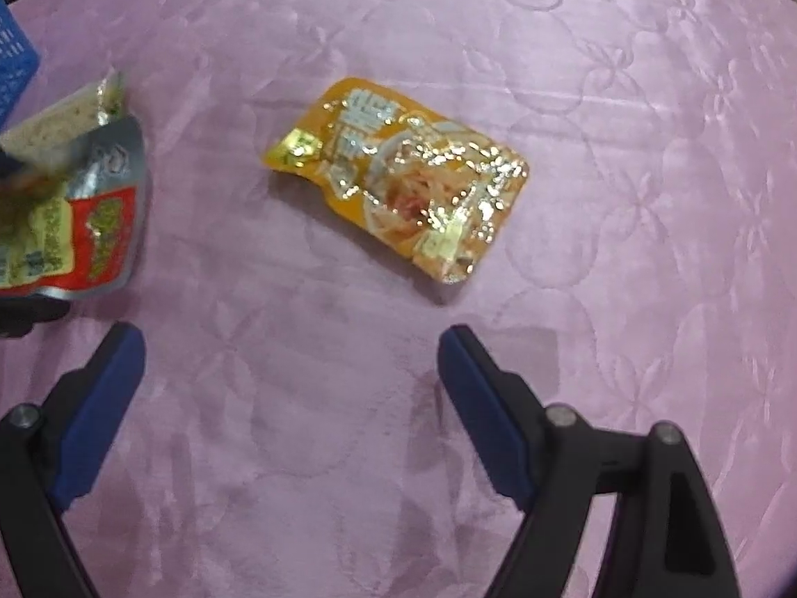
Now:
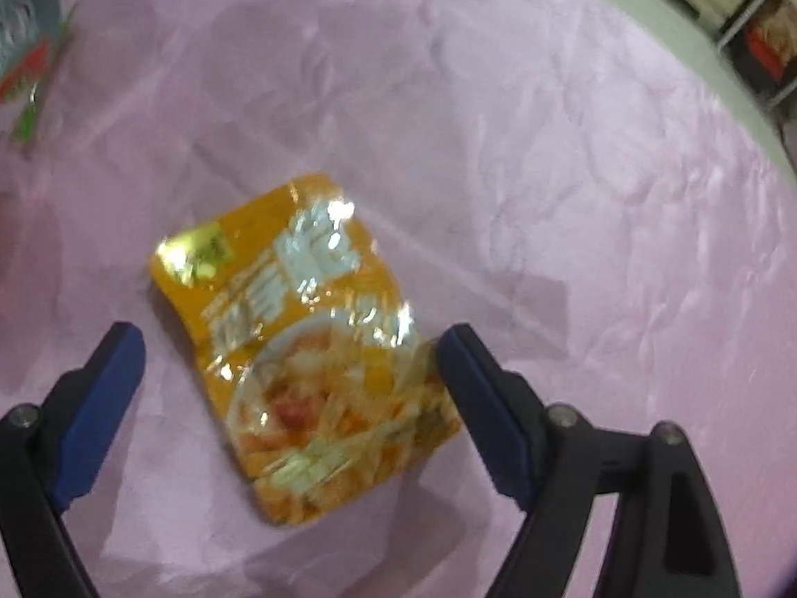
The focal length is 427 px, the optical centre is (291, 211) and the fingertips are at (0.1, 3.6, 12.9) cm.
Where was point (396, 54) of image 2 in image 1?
[354, 3]
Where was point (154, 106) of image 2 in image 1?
[212, 98]
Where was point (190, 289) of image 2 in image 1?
[301, 166]
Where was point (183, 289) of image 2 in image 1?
[297, 167]
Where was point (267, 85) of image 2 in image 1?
[284, 54]
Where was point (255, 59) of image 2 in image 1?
[267, 44]
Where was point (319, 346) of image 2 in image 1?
[403, 155]
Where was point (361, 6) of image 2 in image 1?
out of view
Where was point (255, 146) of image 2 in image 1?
[295, 83]
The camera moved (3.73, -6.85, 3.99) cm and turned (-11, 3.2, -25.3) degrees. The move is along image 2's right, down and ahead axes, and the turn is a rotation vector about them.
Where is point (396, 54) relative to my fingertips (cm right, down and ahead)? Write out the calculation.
Same point in image 1: (354, 3)
Lens distortion: too large to triangulate
Estimated depth ≈ 15.2 cm
Right of the camera ≈ 4.0 cm
Down from the camera ≈ -6.0 cm
From the fingertips = (right, down, depth) - fingertips = (4.0, -6.0, 15.2) - (0.1, 3.6, 12.9) = (3.9, -9.6, 2.3) cm
Is that point where the fingertips would close? no
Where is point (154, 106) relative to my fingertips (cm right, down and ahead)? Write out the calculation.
Same point in image 1: (212, 98)
Lens distortion: small
With the camera's turn undone = (212, 98) rotated by (11, -3.2, 25.3) degrees = (261, -26)
Parallax in y = -26 - 106 = -132 px
Pixels from centre = -26 - 211 = -237 px
Depth = (focal length × move down - pixels from centre × move ahead) / parallax = (427 × (-6.85) - (-237) × 3.99) / (-132) = (-2924.95 - (-945.63)) / (-132) = -1979.32 / (-132) = 15.0 cm
Right of the camera ≈ -5.1 cm
Down from the camera ≈ -3.9 cm
From the fingertips = (right, down, depth) - fingertips = (-5.1, -3.9, 15.0) - (0.1, 3.6, 12.9) = (-5.2, -7.5, 2.1) cm
Is that point where the fingertips would close? no
